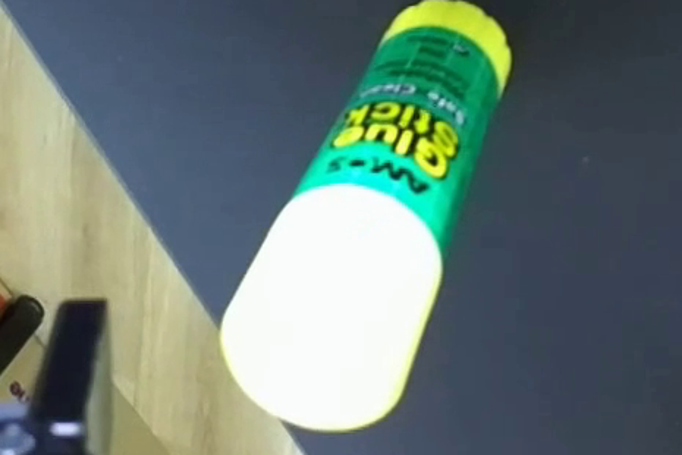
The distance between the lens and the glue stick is 16.9 cm.
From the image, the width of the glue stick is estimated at 2.7 cm.
